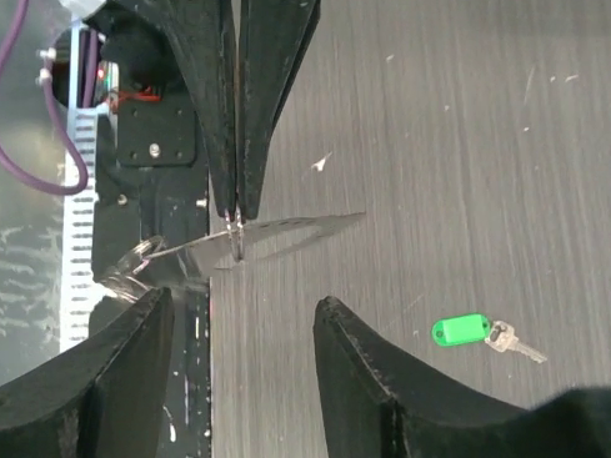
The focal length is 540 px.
### At which pixel can you see the green-headed key, and how far away, in centimeters?
464,330, 46.8 cm

### Estimate the true distance between pixel 270,189 and pixel 384,202. [centimeters] Leave out the unit.
10.1

